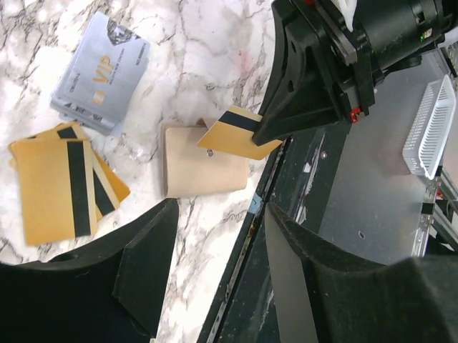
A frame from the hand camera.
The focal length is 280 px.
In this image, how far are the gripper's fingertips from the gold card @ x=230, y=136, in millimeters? About 114 mm straight-line.
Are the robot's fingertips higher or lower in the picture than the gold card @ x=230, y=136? In the picture, the robot's fingertips appear lower than the gold card @ x=230, y=136.
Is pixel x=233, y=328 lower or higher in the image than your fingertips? In the image, pixel x=233, y=328 appears lower than the fingertips.
